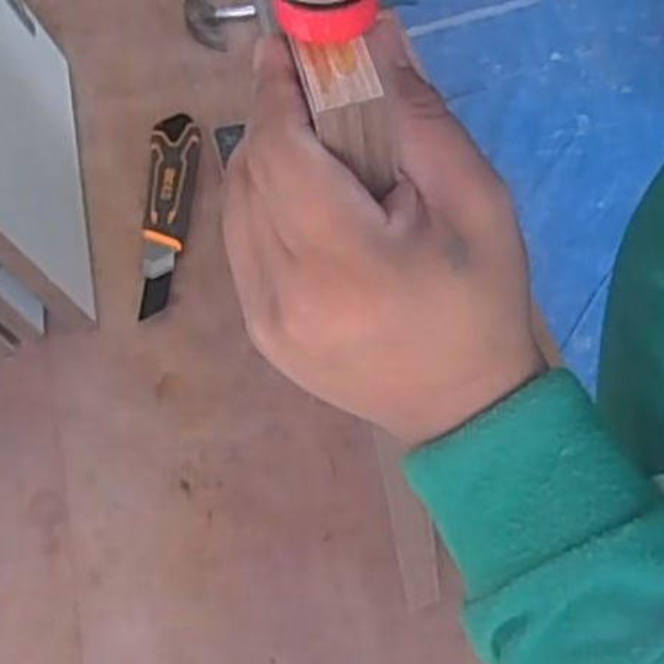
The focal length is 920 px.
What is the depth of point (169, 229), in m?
0.825
